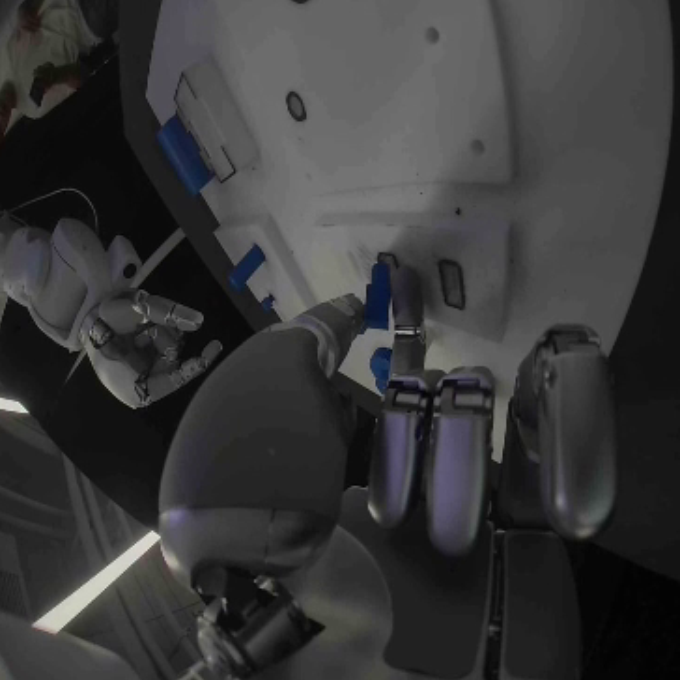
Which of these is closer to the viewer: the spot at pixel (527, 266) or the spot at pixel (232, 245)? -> The spot at pixel (527, 266).
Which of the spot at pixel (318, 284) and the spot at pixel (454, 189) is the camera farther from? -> The spot at pixel (318, 284).
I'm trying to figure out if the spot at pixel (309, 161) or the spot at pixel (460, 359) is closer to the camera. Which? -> The spot at pixel (309, 161).
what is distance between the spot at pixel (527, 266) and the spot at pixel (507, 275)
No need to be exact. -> About 1 centimetre.
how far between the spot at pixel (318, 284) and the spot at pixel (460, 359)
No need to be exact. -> About 13 centimetres.
